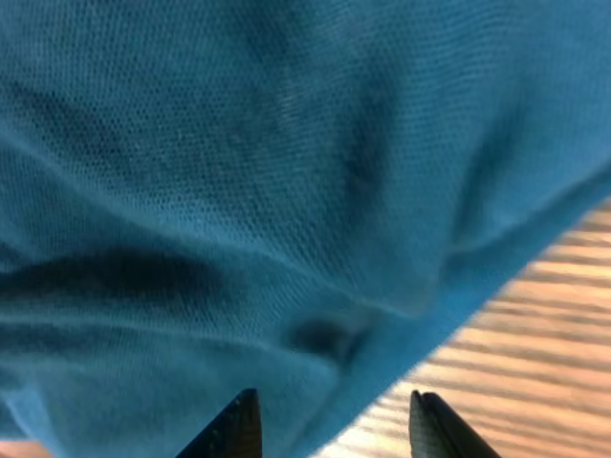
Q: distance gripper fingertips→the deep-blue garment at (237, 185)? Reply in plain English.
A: The distance separating the deep-blue garment at (237, 185) from the fingertips is 58 mm.
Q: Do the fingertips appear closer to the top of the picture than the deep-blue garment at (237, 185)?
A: No.
